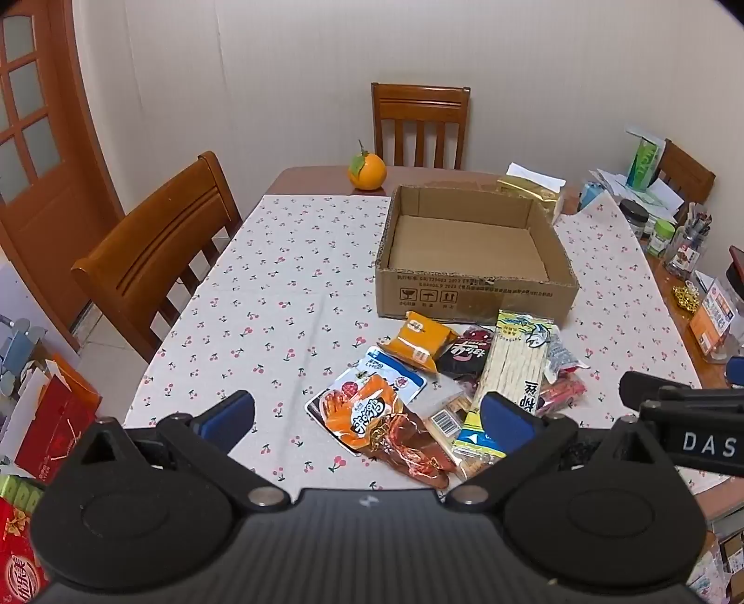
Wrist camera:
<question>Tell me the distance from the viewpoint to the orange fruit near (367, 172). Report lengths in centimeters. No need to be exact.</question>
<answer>Roughly 66 cm.</answer>
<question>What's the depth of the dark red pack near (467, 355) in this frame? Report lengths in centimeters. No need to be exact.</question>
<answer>The camera is 37 cm from the dark red pack near (467, 355).</answer>
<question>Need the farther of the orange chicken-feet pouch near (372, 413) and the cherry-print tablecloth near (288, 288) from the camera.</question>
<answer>It's the cherry-print tablecloth.</answer>
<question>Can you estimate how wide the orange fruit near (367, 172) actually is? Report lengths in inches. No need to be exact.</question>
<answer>roughly 3 in</answer>
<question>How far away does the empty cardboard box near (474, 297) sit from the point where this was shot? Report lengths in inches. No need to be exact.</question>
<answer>Roughly 16 in from the viewpoint.</answer>
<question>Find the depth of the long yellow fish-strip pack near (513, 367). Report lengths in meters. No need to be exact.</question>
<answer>Depth: 0.33 m.</answer>
